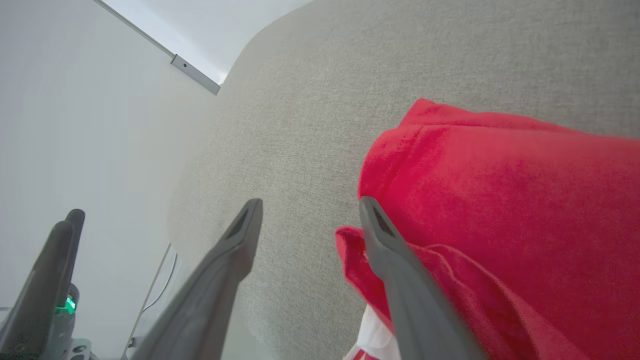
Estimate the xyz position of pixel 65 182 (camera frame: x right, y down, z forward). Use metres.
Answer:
(-0.744, -0.047, 0.682)

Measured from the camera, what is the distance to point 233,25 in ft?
2.242

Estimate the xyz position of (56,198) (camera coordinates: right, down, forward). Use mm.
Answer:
(-771, 0, 679)

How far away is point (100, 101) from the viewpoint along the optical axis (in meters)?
0.698

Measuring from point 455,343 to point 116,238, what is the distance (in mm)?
1013

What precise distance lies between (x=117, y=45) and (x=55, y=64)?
169mm

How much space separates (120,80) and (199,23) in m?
0.299

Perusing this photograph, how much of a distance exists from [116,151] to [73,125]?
122 mm

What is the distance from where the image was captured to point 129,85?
732 mm

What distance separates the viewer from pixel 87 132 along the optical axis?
69.3cm

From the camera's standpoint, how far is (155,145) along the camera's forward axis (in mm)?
799

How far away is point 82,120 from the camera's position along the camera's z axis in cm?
68.1

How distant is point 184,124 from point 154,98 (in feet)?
0.373

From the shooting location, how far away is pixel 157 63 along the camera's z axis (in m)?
0.768

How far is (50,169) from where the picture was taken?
66.0 centimetres

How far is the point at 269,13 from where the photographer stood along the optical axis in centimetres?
62.3

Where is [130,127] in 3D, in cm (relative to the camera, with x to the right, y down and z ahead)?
(-59.5, -22.5, 75.2)

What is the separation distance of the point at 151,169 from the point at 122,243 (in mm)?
262
